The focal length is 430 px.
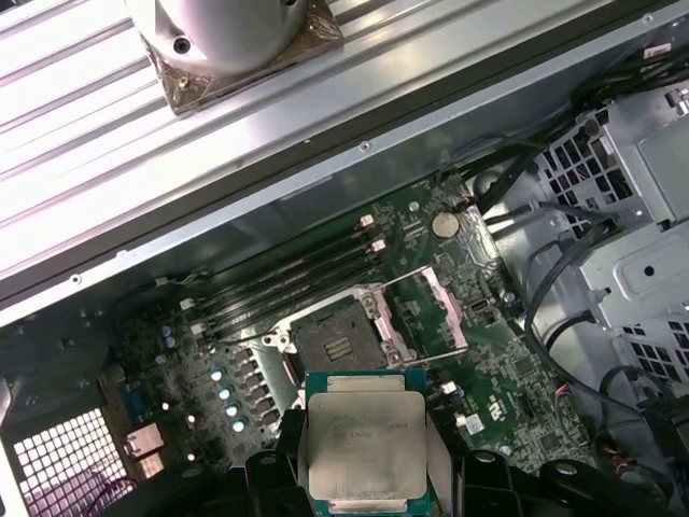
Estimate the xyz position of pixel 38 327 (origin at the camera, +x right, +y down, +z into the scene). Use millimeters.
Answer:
(-162, 35, 225)

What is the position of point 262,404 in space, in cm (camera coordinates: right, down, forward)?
(-5.9, 10.5, 31.8)

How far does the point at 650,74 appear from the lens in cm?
24.7

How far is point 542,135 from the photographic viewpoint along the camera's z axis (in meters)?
0.32

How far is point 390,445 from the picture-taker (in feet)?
0.49

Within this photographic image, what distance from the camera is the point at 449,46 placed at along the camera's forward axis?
36.2 centimetres

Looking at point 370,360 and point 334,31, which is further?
point 334,31

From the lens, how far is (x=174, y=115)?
36.9 cm

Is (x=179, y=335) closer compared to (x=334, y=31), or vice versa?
(x=179, y=335)

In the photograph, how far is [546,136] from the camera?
12.54 inches

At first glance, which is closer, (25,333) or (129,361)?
(25,333)

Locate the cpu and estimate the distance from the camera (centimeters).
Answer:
(365, 447), 15.0 centimeters

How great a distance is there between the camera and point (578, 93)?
27.7cm

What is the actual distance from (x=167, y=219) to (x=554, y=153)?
273 millimetres

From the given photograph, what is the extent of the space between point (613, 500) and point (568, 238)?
281 mm

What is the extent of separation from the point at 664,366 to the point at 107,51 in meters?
0.52

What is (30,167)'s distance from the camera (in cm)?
36.6

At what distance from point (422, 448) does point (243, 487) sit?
0.230ft
